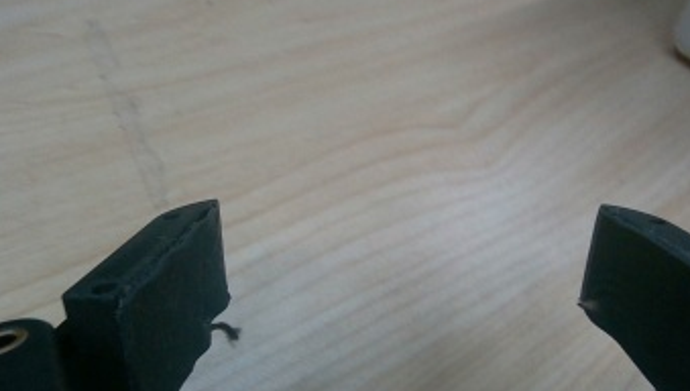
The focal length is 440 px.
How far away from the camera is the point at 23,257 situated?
153mm

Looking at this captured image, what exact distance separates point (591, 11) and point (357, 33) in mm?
133

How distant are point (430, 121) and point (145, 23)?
16.6 centimetres

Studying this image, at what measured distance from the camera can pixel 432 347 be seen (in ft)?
0.414

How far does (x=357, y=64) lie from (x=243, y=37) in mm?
65

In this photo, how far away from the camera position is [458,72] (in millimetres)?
214

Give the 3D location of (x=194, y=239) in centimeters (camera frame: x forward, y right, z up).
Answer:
(8.5, -2.8, -0.8)

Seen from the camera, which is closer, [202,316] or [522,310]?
[202,316]

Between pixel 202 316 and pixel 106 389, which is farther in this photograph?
pixel 202 316

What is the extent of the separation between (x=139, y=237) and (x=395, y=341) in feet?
0.257

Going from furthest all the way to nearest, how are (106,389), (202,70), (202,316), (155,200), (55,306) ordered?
(202,70), (155,200), (55,306), (202,316), (106,389)

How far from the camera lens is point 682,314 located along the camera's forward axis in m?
0.068

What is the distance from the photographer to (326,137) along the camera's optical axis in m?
0.187

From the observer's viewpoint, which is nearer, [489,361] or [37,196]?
[489,361]

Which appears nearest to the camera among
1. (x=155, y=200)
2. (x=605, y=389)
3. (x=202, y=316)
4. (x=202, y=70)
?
(x=202, y=316)

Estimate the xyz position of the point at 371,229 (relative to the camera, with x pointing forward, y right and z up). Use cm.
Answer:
(15.5, 1.0, -1.2)

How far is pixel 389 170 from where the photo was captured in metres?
0.173

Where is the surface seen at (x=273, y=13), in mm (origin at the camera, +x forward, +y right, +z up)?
(252, -40, 102)

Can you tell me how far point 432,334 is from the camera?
0.129 metres

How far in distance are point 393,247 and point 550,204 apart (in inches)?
2.43

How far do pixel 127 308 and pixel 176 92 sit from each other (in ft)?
0.544

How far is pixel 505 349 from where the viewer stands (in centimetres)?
12.5

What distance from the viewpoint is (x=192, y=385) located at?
0.122m
